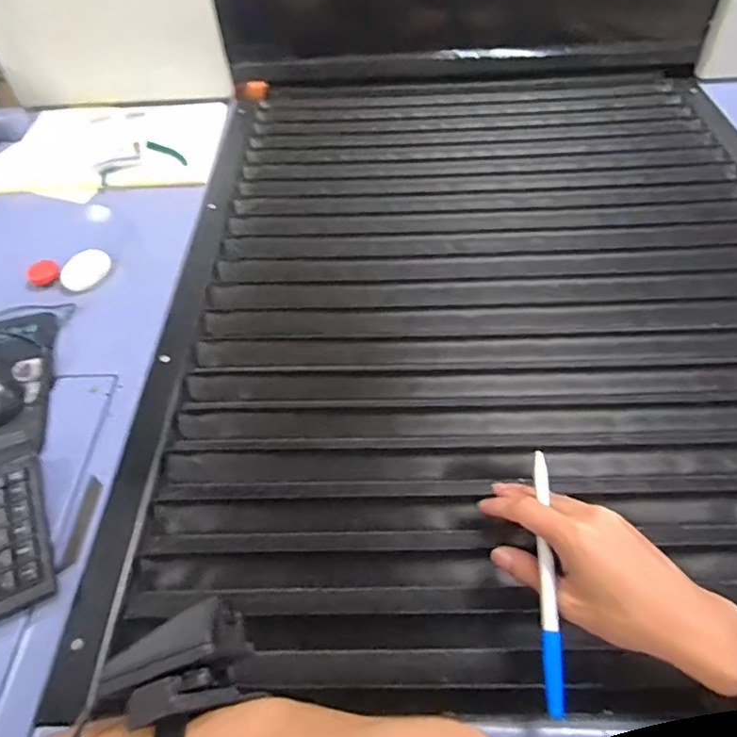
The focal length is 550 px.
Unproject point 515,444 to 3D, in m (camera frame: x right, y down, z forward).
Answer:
(0.138, 0.071, 0.521)

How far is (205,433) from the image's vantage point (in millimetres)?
541

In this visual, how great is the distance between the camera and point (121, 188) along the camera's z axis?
0.788 metres

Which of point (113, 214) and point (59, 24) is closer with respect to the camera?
point (113, 214)

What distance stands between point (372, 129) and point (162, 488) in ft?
2.276

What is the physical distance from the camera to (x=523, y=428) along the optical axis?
52.8 cm

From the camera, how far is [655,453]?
0.512 meters

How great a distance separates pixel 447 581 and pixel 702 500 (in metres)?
0.237

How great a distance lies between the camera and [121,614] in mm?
429

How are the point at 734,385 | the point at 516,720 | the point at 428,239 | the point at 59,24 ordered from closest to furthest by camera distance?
the point at 516,720 < the point at 734,385 < the point at 428,239 < the point at 59,24

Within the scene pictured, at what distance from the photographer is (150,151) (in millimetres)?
823

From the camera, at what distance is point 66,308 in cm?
65.3

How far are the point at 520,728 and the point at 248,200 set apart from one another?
678mm

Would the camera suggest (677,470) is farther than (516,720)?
Yes

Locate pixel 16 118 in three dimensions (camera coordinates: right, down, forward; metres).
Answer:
(-0.569, -0.404, 0.881)

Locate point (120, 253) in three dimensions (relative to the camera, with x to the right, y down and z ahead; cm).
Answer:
(-33.0, -15.3, 72.7)

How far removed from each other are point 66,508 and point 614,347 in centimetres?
55.7

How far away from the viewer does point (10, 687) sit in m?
0.396

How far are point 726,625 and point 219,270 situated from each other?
1.955ft

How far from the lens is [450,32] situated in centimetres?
172.0

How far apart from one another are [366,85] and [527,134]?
1.034 ft

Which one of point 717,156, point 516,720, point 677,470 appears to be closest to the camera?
point 516,720
